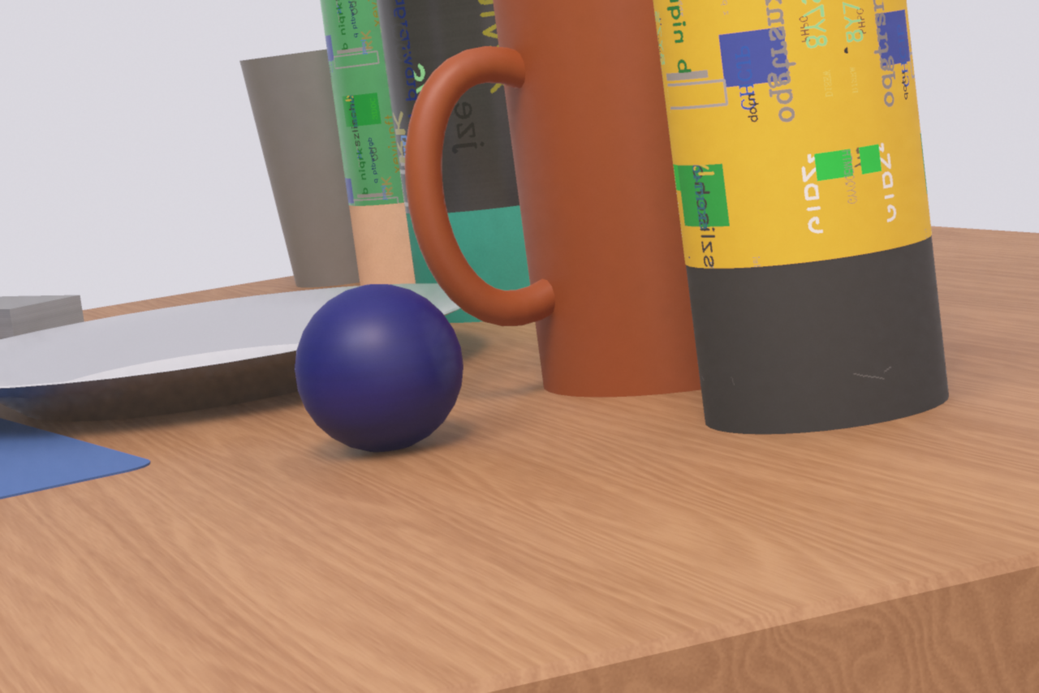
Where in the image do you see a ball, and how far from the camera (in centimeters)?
(378,368), 58.6 centimeters

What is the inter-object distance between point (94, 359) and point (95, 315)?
0.248m

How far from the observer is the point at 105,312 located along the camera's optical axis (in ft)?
3.531

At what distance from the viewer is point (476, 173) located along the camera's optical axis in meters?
0.846

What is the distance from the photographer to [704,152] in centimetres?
56.0

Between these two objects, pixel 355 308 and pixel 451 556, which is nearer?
pixel 451 556

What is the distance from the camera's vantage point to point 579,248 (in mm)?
646

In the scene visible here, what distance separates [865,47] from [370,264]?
431mm

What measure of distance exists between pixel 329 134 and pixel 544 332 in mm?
395

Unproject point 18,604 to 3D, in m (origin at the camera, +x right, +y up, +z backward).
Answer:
(-0.102, -0.053, -0.485)

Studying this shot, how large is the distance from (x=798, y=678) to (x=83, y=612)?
150 mm

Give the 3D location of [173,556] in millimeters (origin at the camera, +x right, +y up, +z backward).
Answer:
(-75, -45, -513)

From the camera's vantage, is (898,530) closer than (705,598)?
No

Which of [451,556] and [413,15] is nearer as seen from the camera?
[451,556]

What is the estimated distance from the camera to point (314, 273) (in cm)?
106.0

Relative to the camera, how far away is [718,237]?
0.562 m

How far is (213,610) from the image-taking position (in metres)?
0.457

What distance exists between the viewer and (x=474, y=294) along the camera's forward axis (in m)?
0.647
